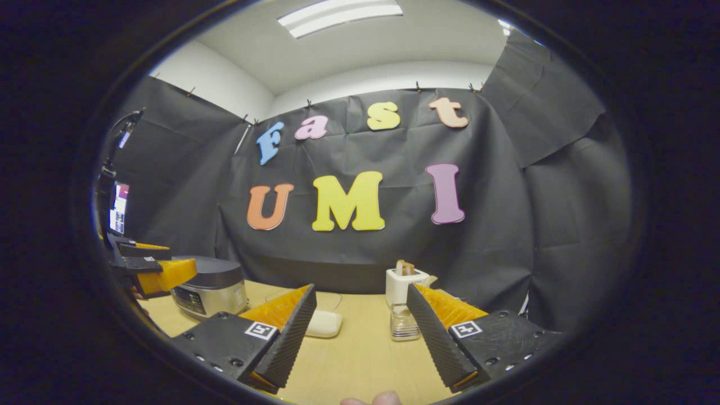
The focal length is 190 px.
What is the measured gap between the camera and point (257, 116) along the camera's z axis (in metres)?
1.58

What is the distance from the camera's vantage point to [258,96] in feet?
5.14

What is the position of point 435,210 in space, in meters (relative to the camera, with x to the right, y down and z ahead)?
(0.337, -0.047, 0.736)

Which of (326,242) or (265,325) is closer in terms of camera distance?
(265,325)

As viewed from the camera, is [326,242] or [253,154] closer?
[326,242]

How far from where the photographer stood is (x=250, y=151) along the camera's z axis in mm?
1154

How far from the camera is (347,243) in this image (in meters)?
0.82

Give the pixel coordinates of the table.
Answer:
(360,366)

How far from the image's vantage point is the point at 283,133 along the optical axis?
109.8 centimetres

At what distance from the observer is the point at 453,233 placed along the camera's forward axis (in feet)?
2.38

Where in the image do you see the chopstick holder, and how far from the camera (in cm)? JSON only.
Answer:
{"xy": [404, 324], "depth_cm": 37.8}

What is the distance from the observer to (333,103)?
1052 mm

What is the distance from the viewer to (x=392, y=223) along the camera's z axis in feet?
2.56

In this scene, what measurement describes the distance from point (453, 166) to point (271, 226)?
0.97 meters

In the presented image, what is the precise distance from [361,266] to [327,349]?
1.559 feet

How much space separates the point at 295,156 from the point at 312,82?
68.93 inches

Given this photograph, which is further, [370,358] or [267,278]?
[267,278]

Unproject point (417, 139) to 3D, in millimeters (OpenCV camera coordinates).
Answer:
(311, -464, 834)

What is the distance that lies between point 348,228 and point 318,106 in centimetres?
103.2
